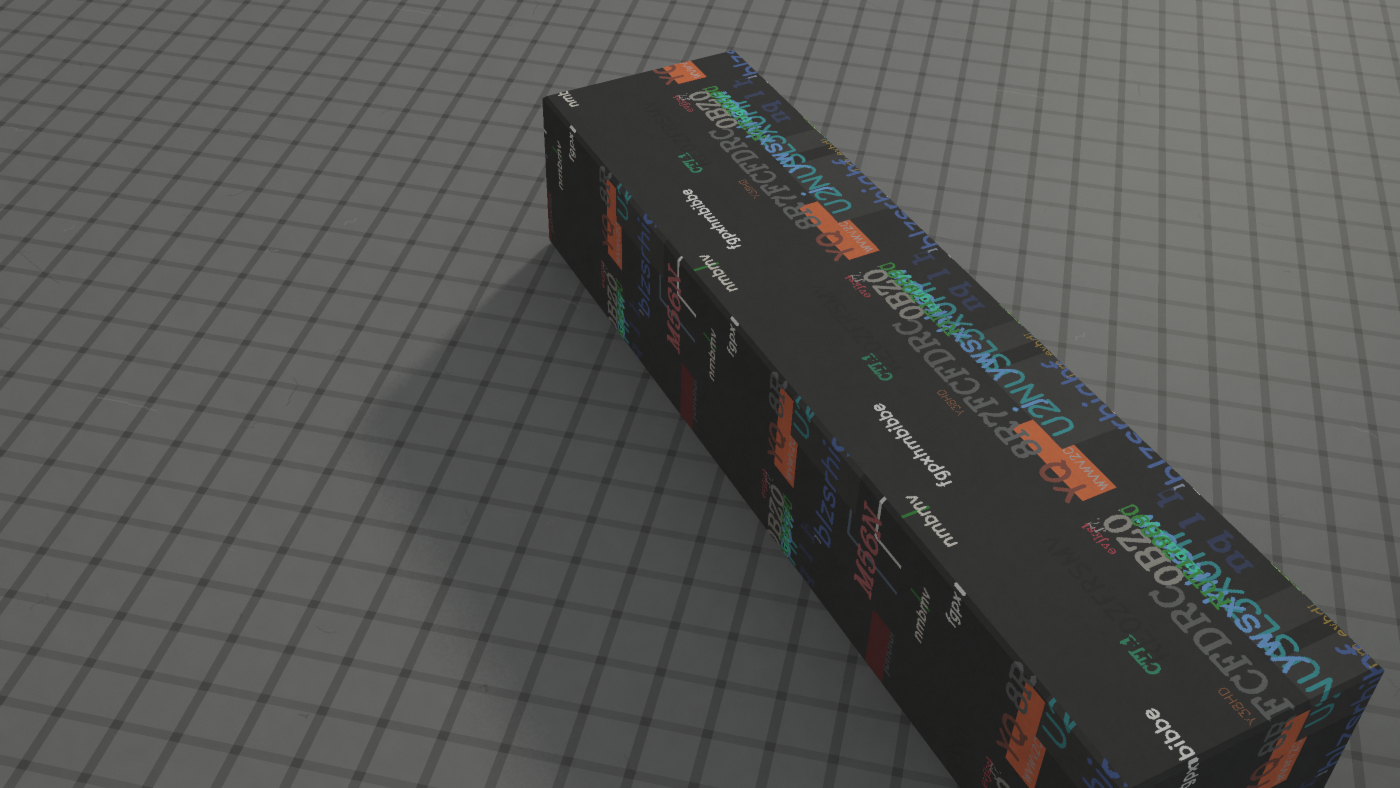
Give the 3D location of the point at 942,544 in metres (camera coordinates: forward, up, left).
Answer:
(0.245, -0.024, -0.039)

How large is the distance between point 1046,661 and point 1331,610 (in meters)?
0.091

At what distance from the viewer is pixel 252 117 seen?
16.02 inches

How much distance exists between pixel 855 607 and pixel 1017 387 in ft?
0.159

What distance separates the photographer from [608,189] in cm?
32.3

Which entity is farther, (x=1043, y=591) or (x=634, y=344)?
(x=634, y=344)

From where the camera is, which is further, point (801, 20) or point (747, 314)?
point (801, 20)

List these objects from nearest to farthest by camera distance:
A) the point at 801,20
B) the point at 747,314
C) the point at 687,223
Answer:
the point at 747,314
the point at 687,223
the point at 801,20

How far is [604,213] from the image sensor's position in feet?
1.081

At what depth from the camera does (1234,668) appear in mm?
229

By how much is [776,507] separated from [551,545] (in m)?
0.044

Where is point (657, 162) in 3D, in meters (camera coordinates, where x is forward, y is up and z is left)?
(0.324, 0.049, 0.009)

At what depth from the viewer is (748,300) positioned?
290 mm

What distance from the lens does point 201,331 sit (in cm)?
34.2

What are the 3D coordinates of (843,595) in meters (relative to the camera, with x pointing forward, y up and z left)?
(0.278, -0.036, -0.026)

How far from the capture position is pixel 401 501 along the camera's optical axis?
30.5 cm

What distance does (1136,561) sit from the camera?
244 millimetres

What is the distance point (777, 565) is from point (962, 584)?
62mm

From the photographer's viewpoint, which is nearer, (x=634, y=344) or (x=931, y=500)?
(x=931, y=500)

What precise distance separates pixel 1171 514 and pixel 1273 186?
0.575ft

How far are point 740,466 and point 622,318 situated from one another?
5.3 cm

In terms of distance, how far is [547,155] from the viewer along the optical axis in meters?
0.352

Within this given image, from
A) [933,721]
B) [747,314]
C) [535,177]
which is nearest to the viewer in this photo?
[933,721]
